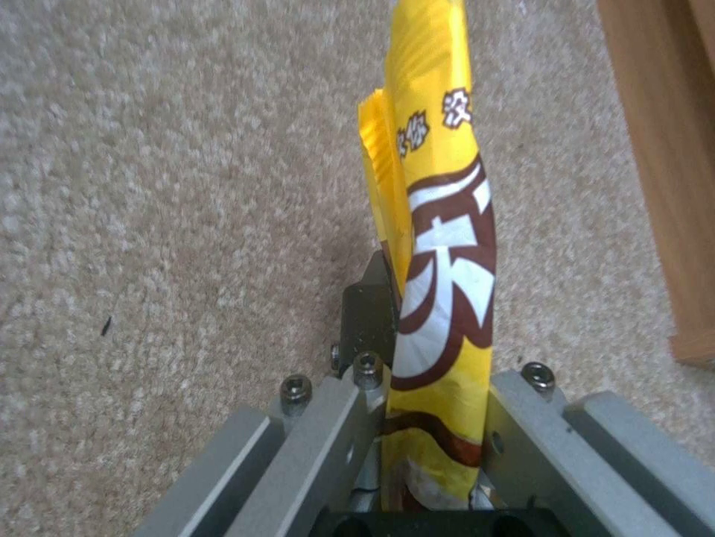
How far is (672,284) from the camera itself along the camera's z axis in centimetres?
24.7

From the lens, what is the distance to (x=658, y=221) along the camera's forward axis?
257 mm

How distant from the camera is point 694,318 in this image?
0.776 ft

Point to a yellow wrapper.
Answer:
(439, 245)

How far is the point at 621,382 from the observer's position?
0.695 feet
